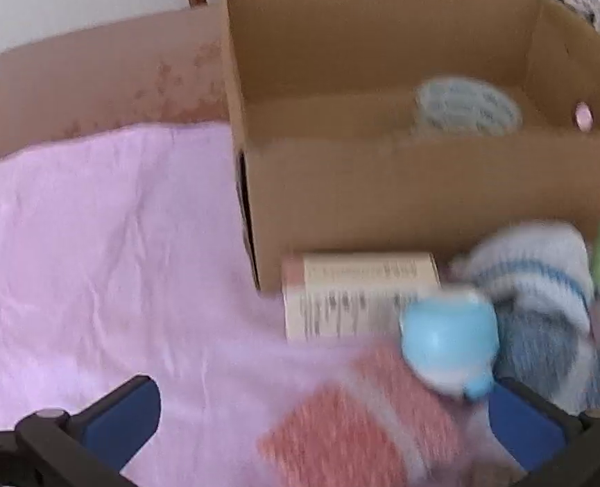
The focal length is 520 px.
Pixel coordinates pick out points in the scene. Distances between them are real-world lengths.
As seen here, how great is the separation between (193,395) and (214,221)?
0.129 metres

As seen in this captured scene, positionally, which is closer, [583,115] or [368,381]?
[368,381]

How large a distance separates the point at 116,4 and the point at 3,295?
1.006 meters

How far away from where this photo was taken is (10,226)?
34.5 cm

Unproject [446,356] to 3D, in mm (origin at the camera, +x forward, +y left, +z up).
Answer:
(216, -64, -49)

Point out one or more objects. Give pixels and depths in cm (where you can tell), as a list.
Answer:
- brown table (82, 78): 51.7 cm
- clear tape roll (467, 109)
- pink carton (359, 293): 25.8 cm
- open cardboard box (442, 182): 25.0 cm
- red mesh pouch (352, 446)
- light blue toy (446, 342): 21.5 cm

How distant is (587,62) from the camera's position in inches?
14.20

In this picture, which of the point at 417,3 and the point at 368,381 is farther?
the point at 417,3

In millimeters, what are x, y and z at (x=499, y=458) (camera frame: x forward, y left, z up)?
(186, -81, -87)

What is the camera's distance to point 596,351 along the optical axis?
21.8 cm

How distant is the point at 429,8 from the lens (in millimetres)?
399

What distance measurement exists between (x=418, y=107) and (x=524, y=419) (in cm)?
34.4

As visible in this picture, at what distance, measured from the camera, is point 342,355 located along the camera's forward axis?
0.894 ft

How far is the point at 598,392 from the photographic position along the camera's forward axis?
0.203 m

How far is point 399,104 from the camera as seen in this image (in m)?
0.440

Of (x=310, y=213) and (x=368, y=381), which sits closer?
(x=368, y=381)

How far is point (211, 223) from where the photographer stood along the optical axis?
34.4 centimetres

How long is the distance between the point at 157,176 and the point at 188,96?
129 millimetres
